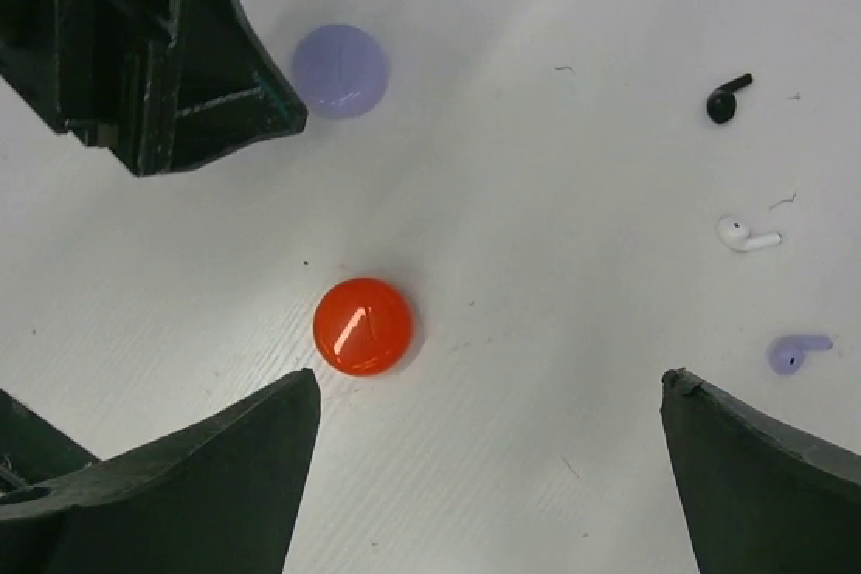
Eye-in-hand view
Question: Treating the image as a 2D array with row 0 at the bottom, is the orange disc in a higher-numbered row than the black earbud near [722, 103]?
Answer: no

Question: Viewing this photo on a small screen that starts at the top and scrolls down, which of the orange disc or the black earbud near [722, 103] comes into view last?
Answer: the orange disc

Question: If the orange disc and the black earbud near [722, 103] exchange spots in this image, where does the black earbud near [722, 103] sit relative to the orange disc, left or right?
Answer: left

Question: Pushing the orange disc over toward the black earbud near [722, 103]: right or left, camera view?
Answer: right

